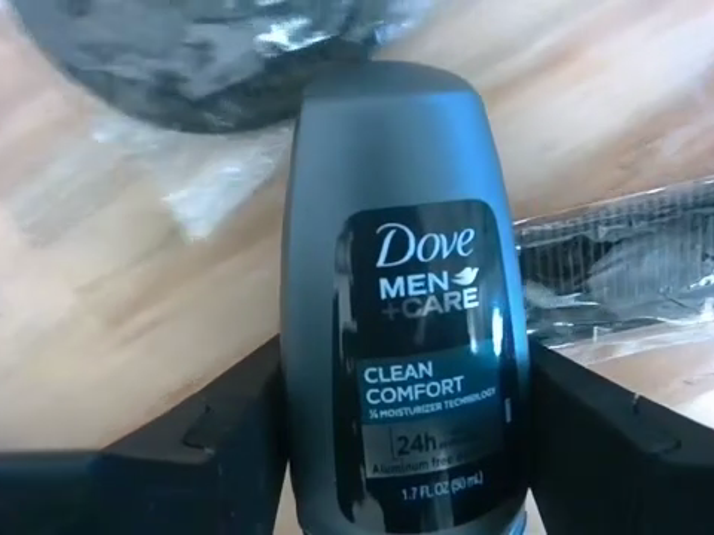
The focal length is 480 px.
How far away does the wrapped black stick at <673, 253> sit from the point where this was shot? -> Measured from the camera, the wrapped black stick at <673, 253> is 10.3 cm away.
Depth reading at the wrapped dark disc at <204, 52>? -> From the lens, the wrapped dark disc at <204, 52> is about 8.1 cm away.
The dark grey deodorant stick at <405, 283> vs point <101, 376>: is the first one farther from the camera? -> No
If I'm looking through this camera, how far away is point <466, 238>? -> In camera coordinates, point <466, 238> has a depth of 7.3 cm.
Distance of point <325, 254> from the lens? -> The depth of point <325, 254> is 7.3 cm.
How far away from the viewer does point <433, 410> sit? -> The range from the camera to point <433, 410> is 7.4 cm.
